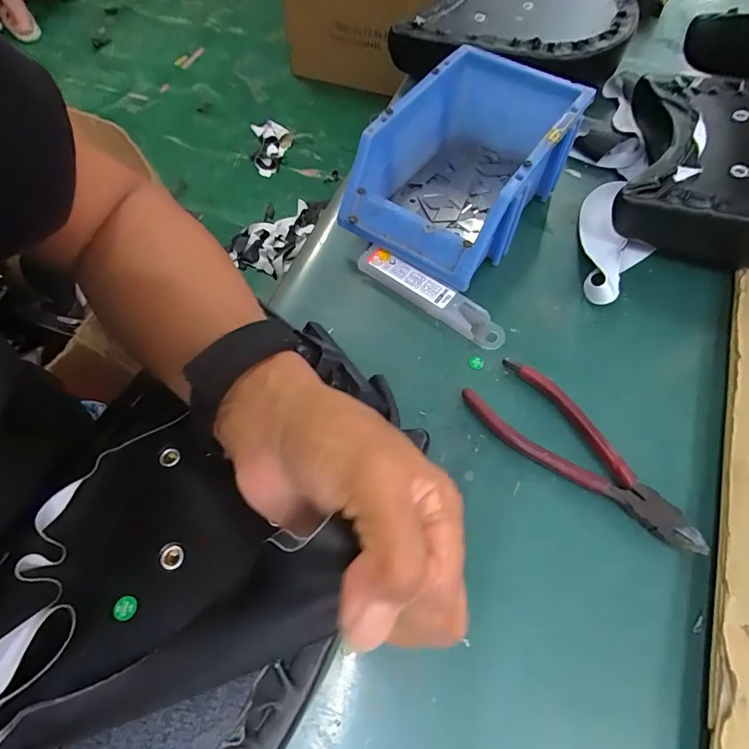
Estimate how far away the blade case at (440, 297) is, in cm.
33.3
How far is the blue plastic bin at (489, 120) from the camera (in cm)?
34.9
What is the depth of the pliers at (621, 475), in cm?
27.4
